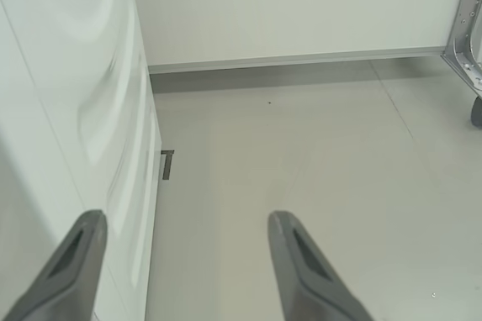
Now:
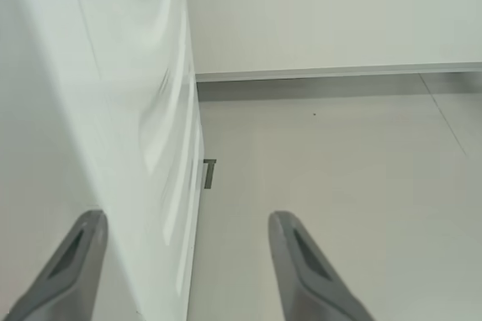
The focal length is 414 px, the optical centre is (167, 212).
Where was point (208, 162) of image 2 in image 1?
[165, 153]
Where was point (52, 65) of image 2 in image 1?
out of view
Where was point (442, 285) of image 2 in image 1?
[392, 263]
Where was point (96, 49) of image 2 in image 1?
[21, 39]
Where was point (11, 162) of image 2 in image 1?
out of view
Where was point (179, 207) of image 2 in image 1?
[133, 198]
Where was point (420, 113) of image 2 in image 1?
[369, 98]
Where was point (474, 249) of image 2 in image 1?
[420, 227]
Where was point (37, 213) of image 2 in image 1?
out of view
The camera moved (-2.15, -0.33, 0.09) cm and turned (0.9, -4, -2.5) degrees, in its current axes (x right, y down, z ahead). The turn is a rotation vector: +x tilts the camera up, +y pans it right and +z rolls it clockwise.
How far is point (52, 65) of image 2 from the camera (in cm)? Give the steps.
In image 1: out of view, so can't triangulate
Estimated depth ≈ 20.1 cm
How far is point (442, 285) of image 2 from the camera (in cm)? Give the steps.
In image 1: (392, 263)
Lens distortion: too large to triangulate
Estimated depth ≈ 56.2 cm
